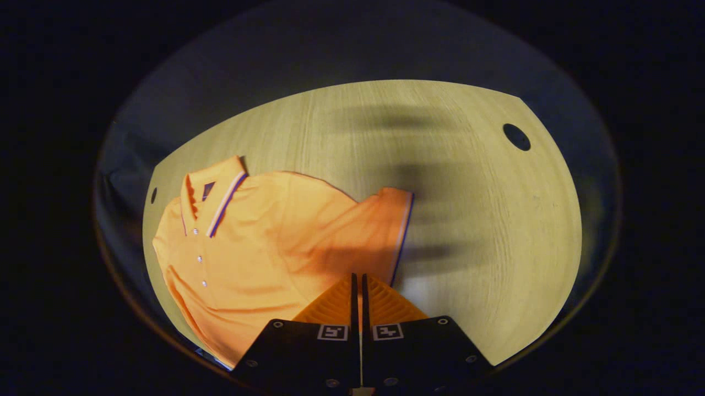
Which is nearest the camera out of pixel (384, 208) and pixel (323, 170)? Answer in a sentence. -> I'd say pixel (384, 208).
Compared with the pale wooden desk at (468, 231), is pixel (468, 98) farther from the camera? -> Yes.
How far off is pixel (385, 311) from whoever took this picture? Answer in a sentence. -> Its depth is about 0.090 m.
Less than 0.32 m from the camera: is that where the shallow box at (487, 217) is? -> There isn't a shallow box in this view.
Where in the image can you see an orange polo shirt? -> (259, 242)
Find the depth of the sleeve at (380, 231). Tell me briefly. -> 0.159 m or so.
